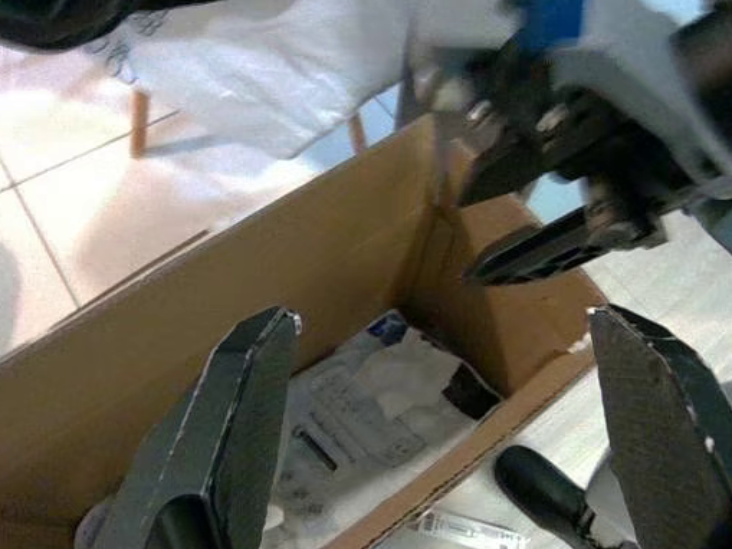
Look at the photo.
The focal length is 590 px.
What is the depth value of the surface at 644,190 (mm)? The range from the camera to the surface at 644,190 is 188 millimeters.
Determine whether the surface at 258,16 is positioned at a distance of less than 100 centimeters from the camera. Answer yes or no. yes
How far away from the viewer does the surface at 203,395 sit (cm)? The camera sees the surface at 203,395 at a depth of 7.9 centimeters.
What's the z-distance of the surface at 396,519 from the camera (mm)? The surface at 396,519 appears at a camera distance of 311 millimeters.
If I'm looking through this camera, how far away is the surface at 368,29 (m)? Relative to the camera, the surface at 368,29 sits at a depth of 0.599 meters.
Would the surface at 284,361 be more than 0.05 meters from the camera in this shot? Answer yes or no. yes
